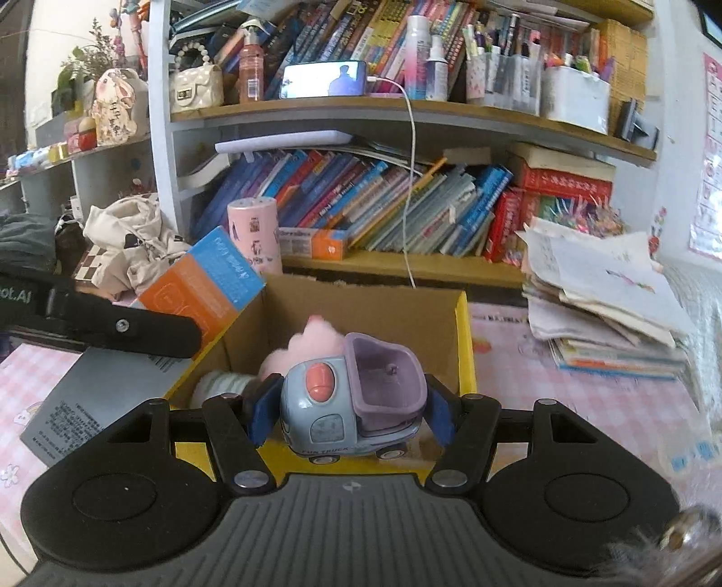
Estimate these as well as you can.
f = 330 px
- Need the farther of the cardboard box at (465, 342) and the toothpaste box at (198, 289) from the camera.
- the cardboard box
- The plush toy at (312, 347) — depth?
- roughly 12.7 in
- Find the distance between the point at (553, 95) and the camera.
- roughly 14.8 in
- The point at (231, 173) or the point at (380, 91), farther from camera?
- the point at (231, 173)
- Along the viewing direction, how far away is the point at (585, 266)?
- roughly 16.0 in
- In this picture, how far from the camera is the point at (303, 75)?
- roughly 19.0 in
